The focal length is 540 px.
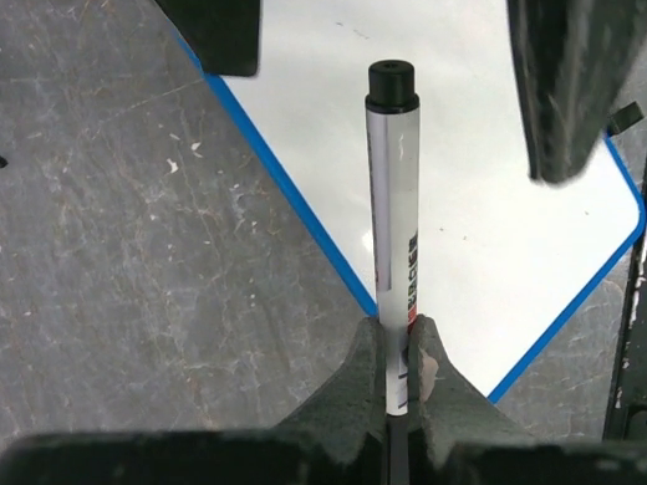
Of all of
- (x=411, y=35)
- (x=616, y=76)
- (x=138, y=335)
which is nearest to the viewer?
(x=616, y=76)

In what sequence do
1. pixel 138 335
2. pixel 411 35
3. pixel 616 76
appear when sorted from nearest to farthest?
pixel 616 76
pixel 411 35
pixel 138 335

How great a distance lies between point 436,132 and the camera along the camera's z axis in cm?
27.9

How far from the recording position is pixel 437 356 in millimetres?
108

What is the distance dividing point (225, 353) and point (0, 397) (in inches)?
9.08

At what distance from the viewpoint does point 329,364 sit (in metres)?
0.449

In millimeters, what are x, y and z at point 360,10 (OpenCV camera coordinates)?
(19, -114, 267)

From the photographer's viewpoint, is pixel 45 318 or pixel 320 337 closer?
pixel 320 337

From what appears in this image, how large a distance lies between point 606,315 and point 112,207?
0.398 metres

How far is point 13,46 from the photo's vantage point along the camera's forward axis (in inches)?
17.60

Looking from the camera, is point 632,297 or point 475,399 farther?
point 632,297

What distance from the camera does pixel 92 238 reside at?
0.472 metres

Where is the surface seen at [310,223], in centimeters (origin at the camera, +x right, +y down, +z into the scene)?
(-0.5, -0.8, 24.5)

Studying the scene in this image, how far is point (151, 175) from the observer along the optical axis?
445 mm

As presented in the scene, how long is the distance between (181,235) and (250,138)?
9.01 inches

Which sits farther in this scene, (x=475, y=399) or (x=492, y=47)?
(x=492, y=47)

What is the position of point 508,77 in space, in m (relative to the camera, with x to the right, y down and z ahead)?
(0.107, -0.096, 0.303)

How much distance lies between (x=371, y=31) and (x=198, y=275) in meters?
0.261

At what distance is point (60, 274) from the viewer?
0.489 m

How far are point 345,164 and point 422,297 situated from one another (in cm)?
7.5

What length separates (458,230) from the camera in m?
0.278

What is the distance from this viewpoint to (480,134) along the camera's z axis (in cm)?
29.1

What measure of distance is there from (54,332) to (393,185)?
0.476 meters
